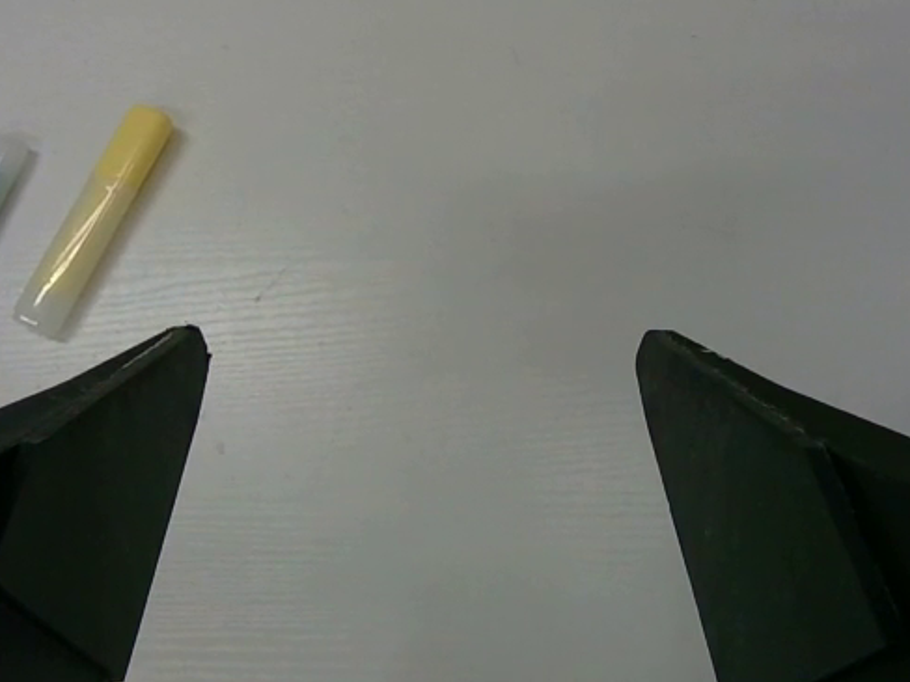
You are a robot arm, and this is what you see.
| width of the yellow marker at pixel [96, 222] in scene | 22 mm |
| real length of the yellow marker at pixel [96, 222] | 116 mm |
| the yellow marker at pixel [96, 222] camera distance | 339 mm |
